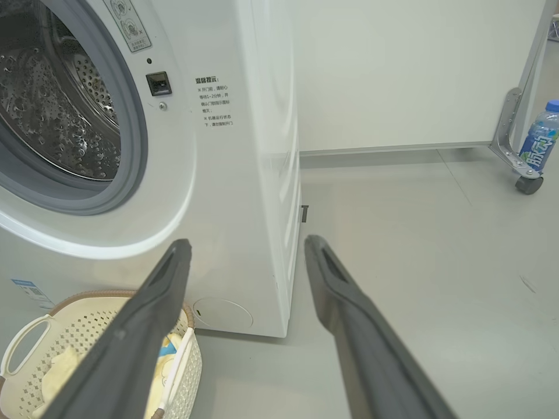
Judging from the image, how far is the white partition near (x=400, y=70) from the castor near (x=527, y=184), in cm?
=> 44.3 cm
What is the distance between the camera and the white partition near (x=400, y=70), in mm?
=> 815 mm
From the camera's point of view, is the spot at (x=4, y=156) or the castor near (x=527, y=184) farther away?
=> the castor near (x=527, y=184)
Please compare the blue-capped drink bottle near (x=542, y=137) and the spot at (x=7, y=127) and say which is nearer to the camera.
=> the spot at (x=7, y=127)
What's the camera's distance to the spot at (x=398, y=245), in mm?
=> 705 mm
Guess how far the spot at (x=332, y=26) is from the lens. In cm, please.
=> 76.1 cm
